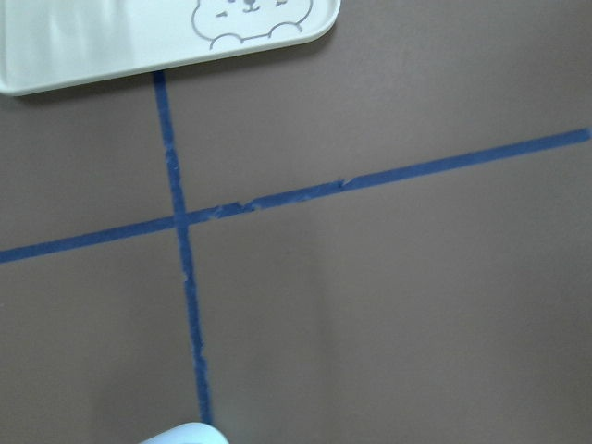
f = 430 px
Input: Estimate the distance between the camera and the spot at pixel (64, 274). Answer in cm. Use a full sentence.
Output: From the lens, the spot at pixel (64, 274) is about 33.8 cm away.
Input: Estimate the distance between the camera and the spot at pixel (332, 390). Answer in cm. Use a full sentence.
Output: From the lens, the spot at pixel (332, 390) is about 31.0 cm away.
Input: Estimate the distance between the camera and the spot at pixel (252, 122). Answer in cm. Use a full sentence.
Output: From the lens, the spot at pixel (252, 122) is about 34.8 cm away.
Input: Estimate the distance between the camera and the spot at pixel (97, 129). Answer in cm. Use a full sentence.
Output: From the lens, the spot at pixel (97, 129) is about 35.6 cm away.
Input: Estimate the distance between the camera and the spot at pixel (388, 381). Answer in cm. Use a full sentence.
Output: From the lens, the spot at pixel (388, 381) is about 30.8 cm away.
